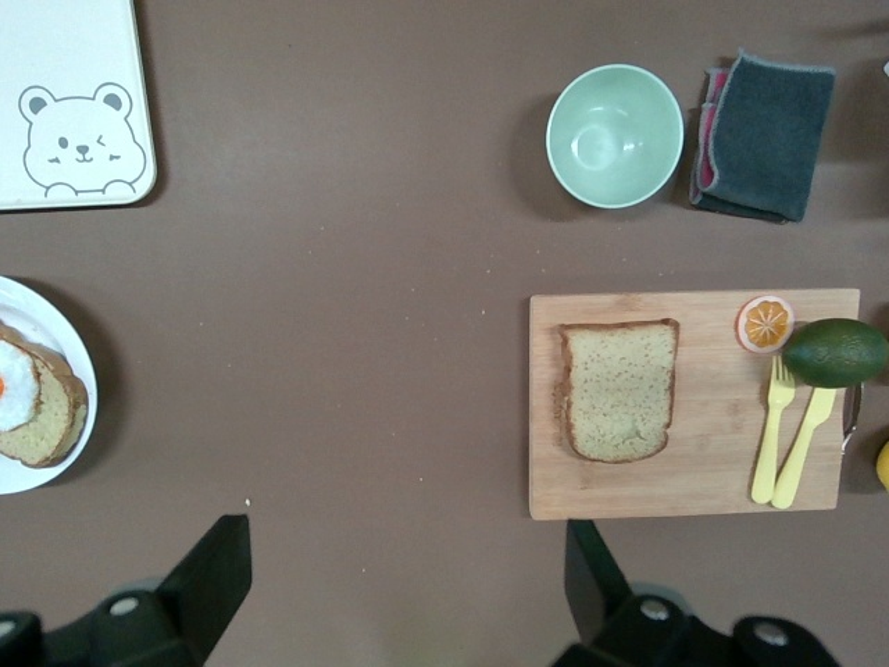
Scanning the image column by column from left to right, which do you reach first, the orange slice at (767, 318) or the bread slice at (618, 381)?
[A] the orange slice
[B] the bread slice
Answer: [B] the bread slice
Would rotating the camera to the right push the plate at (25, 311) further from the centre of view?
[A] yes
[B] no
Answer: [A] yes
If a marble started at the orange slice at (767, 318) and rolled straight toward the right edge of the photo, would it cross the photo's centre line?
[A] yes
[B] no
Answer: [B] no
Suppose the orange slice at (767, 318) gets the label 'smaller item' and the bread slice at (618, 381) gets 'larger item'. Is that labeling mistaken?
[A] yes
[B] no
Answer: [B] no
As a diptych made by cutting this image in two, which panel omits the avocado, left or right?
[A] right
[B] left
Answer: [B] left
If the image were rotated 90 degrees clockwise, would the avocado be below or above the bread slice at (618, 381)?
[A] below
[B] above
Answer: [A] below
